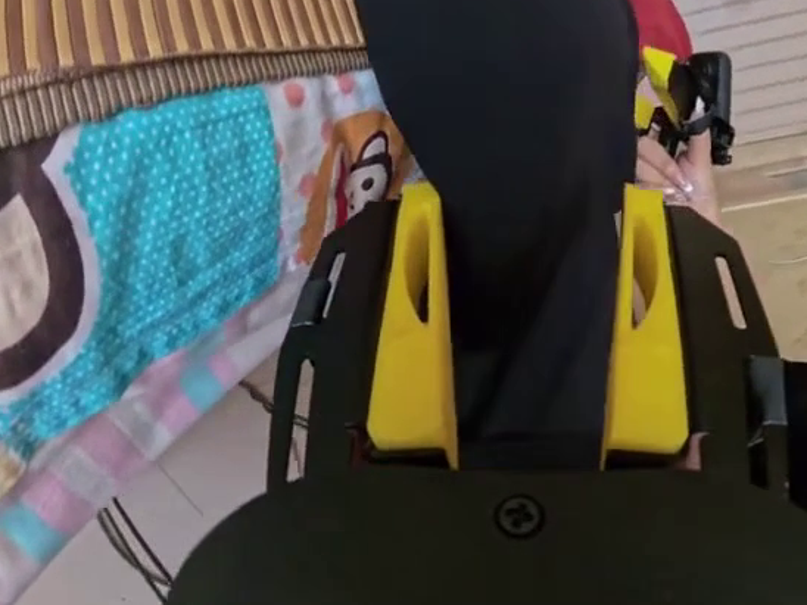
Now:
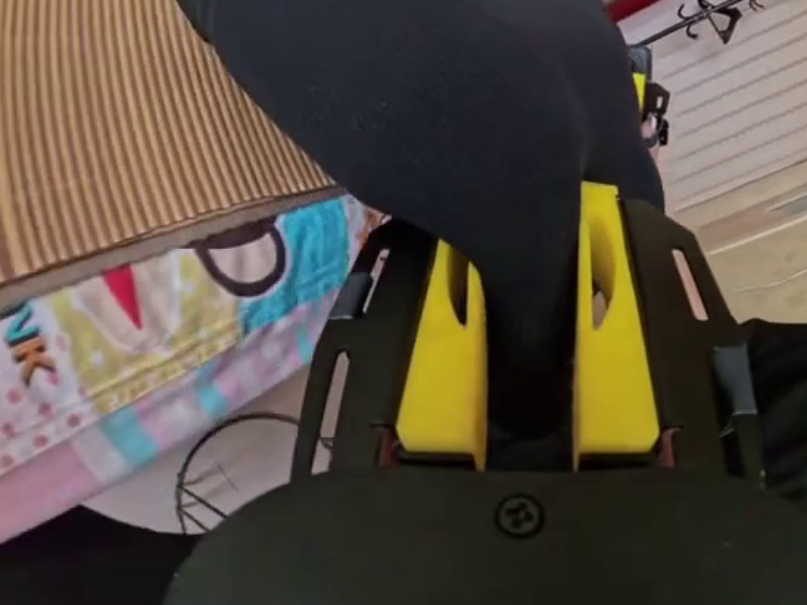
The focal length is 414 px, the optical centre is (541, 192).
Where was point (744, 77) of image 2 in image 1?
[771, 31]
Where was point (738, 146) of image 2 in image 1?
[750, 97]
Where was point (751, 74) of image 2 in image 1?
[777, 27]
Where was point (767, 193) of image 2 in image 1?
[769, 149]
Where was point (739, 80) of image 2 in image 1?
[764, 31]
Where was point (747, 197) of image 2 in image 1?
[748, 150]
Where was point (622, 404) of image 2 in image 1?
moved
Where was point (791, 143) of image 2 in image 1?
[802, 105]
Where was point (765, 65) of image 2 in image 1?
[792, 21]
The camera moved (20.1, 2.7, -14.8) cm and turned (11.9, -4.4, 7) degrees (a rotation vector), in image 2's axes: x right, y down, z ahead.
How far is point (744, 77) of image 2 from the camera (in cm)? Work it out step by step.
In image 1: (771, 31)
Lens distortion: too large to triangulate
Depth ≈ 272.5 cm
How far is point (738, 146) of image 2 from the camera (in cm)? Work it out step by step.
In image 1: (750, 97)
Lens distortion: too large to triangulate
Depth ≈ 287.9 cm
